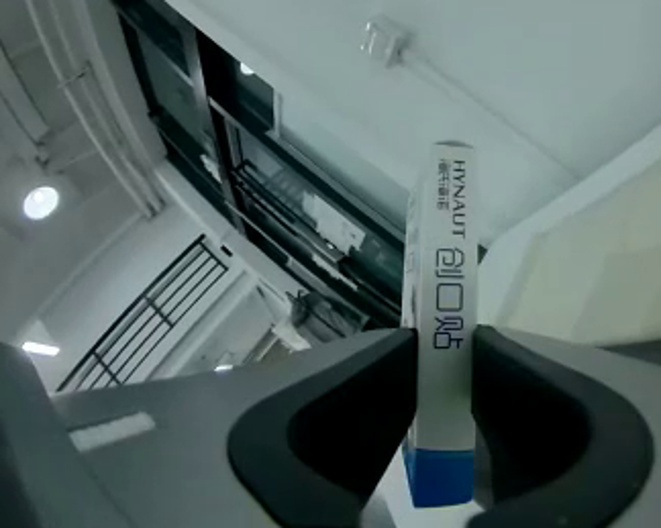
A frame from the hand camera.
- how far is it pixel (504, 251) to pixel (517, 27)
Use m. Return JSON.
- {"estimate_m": 0.491}
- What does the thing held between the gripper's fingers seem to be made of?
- Thin cardboard or paperboard
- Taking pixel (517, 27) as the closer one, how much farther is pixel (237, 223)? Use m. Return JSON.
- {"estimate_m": 3.785}
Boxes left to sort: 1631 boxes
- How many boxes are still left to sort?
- 1631 boxes
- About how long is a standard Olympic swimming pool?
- A standard Olympic swimming pool is 50 metres long.
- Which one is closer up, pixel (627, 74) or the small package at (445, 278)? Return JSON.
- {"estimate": "small package at (445, 278)"}
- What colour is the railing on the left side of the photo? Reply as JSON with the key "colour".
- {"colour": "black"}
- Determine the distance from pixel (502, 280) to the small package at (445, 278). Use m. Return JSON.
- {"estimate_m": 0.545}
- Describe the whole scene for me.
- A gripper with dark, loop-shaped fingers holds up a slim printed box inside a building with pale walls. The view is tilted, with dark-framed windows running diagonally behind it. A railing and bright ceiling lights can be seen on the left.
